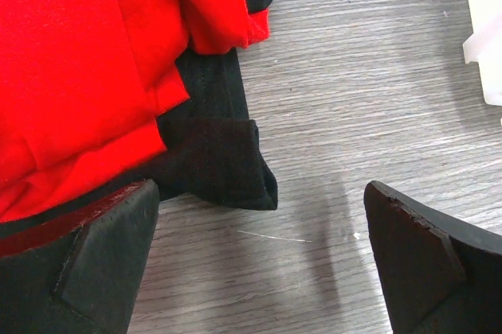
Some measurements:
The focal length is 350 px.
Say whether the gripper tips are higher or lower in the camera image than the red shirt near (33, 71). Lower
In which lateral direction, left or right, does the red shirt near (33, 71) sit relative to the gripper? Left
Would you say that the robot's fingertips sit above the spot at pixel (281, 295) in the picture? Yes
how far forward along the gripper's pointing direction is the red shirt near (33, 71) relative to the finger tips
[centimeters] About 1.2 cm
